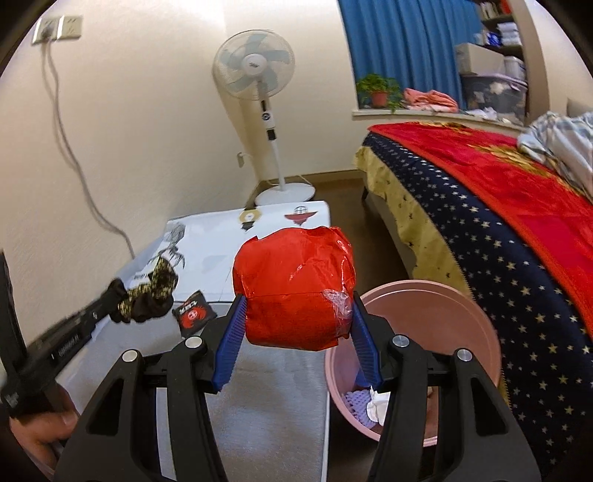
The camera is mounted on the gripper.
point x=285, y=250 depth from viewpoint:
0.12 m
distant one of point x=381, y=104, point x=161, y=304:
Point x=381, y=104
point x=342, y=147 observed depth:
1.47 m
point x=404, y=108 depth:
1.30 m
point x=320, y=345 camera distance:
0.10 m
